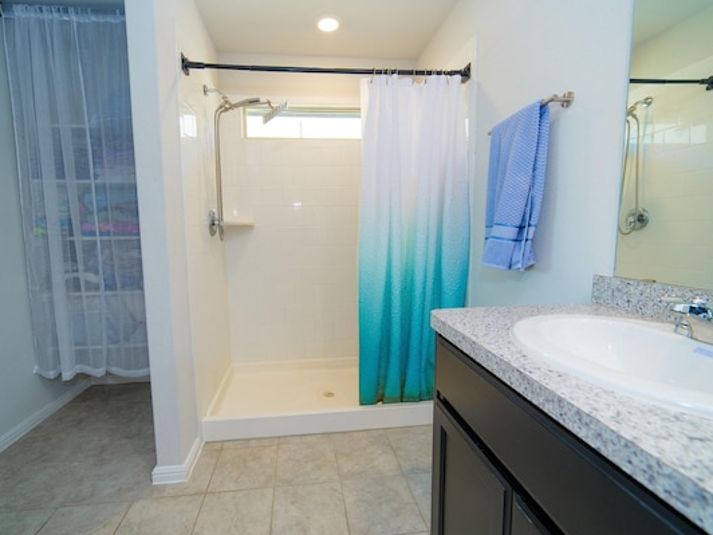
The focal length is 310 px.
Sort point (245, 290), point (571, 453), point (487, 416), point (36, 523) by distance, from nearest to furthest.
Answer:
point (571, 453) → point (487, 416) → point (36, 523) → point (245, 290)

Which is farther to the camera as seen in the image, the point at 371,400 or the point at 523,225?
the point at 371,400

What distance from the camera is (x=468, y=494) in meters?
0.74

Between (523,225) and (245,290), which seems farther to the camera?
(245,290)

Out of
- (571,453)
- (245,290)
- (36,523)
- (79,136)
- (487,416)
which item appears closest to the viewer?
(571,453)

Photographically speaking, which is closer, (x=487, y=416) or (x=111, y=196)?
(x=487, y=416)

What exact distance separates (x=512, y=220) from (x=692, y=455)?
0.98 meters

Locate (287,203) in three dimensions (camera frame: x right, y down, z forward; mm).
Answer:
(-559, -508, 2392)

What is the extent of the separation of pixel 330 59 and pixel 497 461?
8.57 feet

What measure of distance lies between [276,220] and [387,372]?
140 cm

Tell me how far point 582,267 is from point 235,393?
2111mm

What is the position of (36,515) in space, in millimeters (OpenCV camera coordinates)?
(-1296, 1004, 1145)

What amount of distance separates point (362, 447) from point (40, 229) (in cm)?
219

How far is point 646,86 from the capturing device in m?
0.90

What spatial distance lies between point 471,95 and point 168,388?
6.95 ft

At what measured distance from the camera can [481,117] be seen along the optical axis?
5.41ft

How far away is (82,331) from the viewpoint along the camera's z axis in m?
1.75

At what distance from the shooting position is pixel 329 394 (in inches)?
85.4

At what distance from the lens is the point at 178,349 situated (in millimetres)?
1342

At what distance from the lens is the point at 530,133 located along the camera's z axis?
3.84 ft

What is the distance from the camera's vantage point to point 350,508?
49.8 inches

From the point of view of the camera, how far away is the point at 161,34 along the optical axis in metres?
1.24

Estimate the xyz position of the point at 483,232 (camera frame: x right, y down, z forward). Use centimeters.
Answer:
(65, -18, 166)
